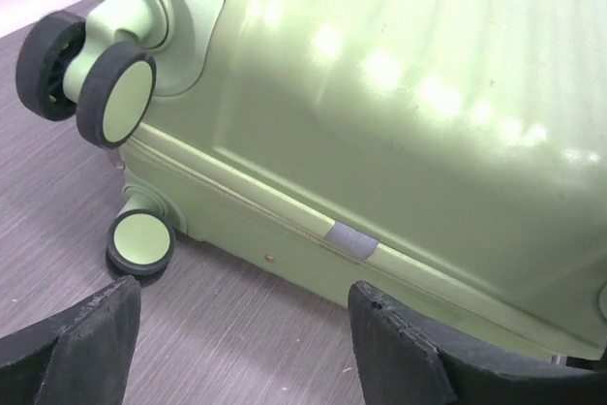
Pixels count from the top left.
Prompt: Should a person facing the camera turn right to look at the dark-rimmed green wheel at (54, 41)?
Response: yes

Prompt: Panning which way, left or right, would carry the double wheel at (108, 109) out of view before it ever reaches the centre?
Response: right

